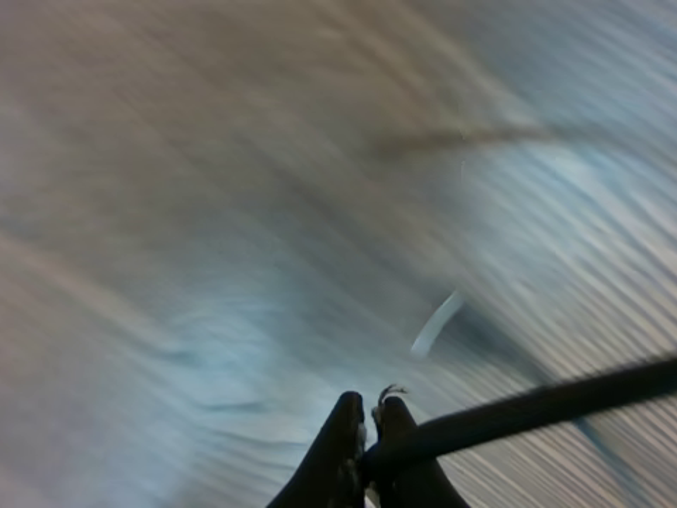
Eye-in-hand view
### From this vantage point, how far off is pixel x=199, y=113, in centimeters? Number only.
17.7

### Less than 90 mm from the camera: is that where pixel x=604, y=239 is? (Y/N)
N

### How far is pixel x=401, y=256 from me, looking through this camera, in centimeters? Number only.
17.8

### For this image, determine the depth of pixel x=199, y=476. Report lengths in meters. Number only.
0.222

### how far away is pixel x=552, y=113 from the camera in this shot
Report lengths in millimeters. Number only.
156

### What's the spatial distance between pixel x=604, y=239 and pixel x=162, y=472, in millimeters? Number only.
222

